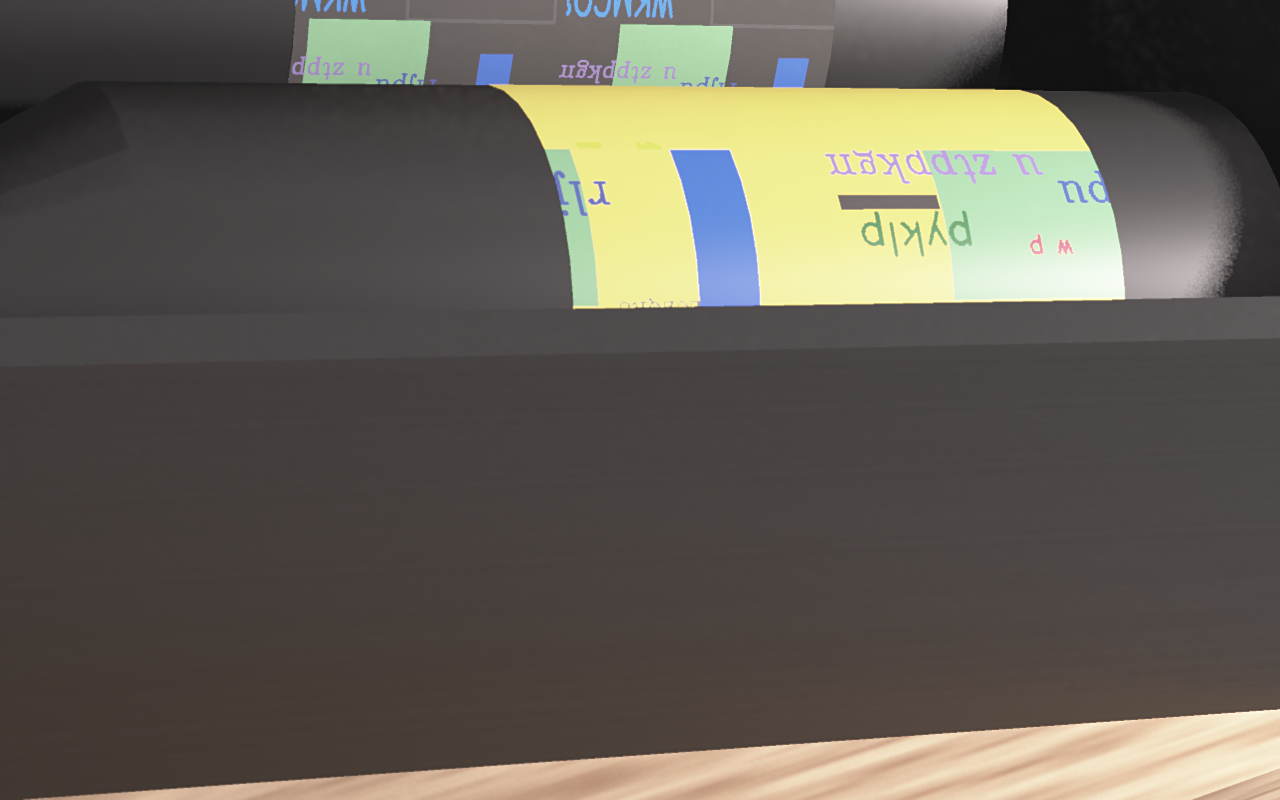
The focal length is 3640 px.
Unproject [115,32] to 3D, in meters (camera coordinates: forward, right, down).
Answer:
(0.678, -0.098, -0.069)

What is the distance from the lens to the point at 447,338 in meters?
0.58

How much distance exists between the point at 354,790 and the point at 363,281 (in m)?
0.10

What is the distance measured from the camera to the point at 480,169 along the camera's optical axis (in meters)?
0.65

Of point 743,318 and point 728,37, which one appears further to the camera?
point 728,37

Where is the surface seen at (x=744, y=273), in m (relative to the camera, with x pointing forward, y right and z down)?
(0.666, 0.019, -0.023)

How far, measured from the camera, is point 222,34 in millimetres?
687

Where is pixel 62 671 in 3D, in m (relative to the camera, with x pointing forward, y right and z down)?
(0.619, -0.098, 0.046)

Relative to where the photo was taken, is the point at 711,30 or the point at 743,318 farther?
the point at 711,30

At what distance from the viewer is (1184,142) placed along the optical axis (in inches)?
28.34

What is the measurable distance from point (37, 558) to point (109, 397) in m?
0.04

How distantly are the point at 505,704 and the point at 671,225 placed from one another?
93 millimetres

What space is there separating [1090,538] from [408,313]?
16.0 cm

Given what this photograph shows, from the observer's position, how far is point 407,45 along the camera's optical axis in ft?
2.31

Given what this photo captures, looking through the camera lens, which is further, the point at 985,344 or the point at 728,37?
the point at 728,37

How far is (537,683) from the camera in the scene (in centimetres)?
66.5

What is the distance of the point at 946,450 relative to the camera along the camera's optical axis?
0.64 meters

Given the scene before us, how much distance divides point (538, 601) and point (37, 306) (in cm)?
10.2

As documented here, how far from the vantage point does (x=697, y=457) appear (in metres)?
0.62

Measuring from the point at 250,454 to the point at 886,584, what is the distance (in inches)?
5.54

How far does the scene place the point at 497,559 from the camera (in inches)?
24.78
